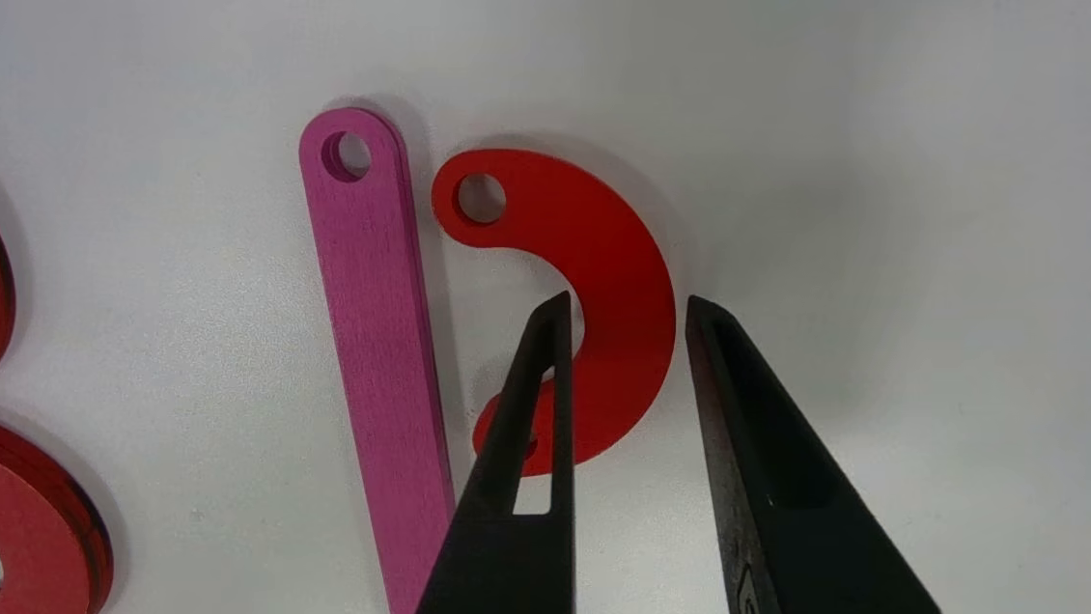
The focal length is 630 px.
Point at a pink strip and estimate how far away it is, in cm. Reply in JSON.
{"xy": [362, 210], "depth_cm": 11.9}
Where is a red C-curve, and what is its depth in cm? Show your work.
Position in the image: (568, 220)
Opposite edges: (499, 149), (647, 409)
Size in the image = √((647 - 499)² + (409 - 149)²) = 299 px
True size ≈ 5.7 cm
Distance from the camera = focal length · true size / size in the image = 630 · 5.7 / 299 = 12.0 cm
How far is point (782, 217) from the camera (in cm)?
12.2
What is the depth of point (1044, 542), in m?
0.146
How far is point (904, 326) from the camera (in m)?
0.129
